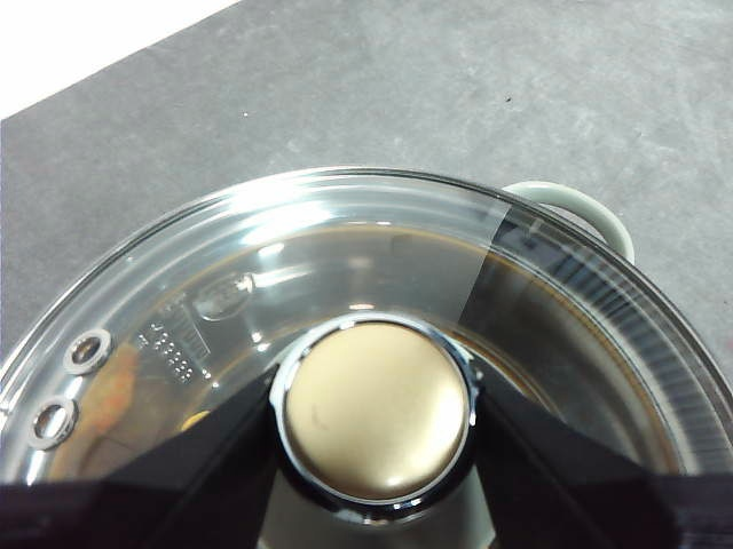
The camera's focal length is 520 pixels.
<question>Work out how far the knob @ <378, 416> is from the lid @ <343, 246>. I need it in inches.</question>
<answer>Looks like 4.8 inches.</answer>
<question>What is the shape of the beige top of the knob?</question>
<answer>The beige top of the knob is round.</answer>
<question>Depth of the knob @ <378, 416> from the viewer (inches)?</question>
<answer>Approximately 4.1 inches.</answer>
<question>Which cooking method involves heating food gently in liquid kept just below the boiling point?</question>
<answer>Simmering</answer>
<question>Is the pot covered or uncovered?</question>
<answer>The pot is covered with a transparent lid.</answer>
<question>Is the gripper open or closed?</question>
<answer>Closed around the knob</answer>
